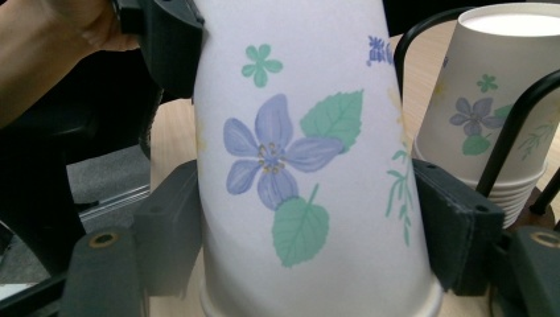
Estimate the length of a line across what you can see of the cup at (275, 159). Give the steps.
True span ~ 4.6 cm
Opposite edges: (198, 162), (407, 154)
Apparent span = sqrt((407 - 198)**2 + (162 - 154)**2) = 209 px
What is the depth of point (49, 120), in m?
0.327
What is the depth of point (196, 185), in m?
0.074
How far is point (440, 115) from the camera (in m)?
0.163
